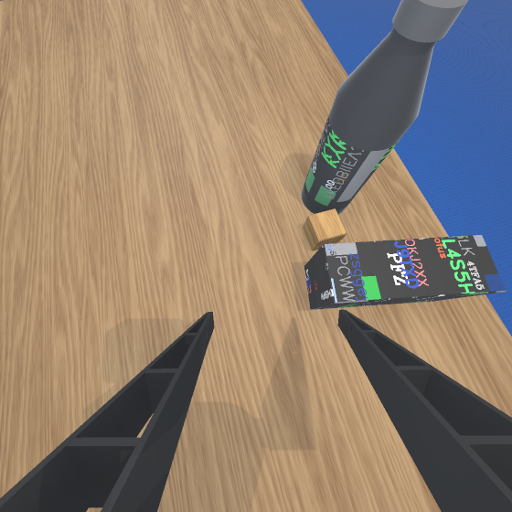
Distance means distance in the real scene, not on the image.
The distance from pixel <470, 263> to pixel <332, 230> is 11.3cm.
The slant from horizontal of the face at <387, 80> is 64°.
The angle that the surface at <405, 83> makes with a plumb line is 26°.
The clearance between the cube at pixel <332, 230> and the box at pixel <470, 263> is 1.8cm.
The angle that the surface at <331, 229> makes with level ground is 0°.
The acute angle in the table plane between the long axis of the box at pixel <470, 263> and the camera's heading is 84°.
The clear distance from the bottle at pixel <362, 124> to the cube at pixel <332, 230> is 0.6cm.
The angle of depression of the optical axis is 72°.
